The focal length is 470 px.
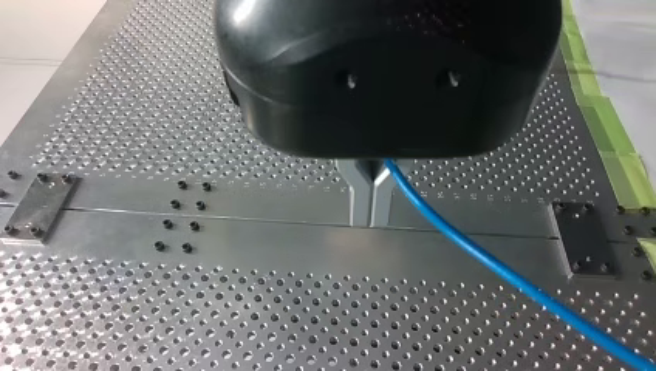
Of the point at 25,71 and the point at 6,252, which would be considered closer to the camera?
the point at 6,252

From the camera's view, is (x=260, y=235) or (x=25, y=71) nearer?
(x=260, y=235)

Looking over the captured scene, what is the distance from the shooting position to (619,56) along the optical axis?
78.0cm

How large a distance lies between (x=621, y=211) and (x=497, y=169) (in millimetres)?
148

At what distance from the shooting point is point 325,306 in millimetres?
478

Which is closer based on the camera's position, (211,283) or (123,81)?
(211,283)

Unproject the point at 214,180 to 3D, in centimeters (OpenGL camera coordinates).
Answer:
(-14.8, 2.5, -58.5)

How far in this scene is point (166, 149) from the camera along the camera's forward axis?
618 millimetres

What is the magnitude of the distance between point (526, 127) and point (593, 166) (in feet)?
0.327

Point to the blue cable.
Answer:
(498, 268)

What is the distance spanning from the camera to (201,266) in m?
0.506

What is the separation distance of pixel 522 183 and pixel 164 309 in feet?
1.449

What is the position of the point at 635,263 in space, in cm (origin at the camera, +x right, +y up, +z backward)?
(33.0, -6.9, -51.6)

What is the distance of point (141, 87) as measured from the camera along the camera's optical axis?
27.54 inches

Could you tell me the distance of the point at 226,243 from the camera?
0.526 meters

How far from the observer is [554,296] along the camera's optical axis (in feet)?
1.608

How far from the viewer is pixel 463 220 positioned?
0.552 meters

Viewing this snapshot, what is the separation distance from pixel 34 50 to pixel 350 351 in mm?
707
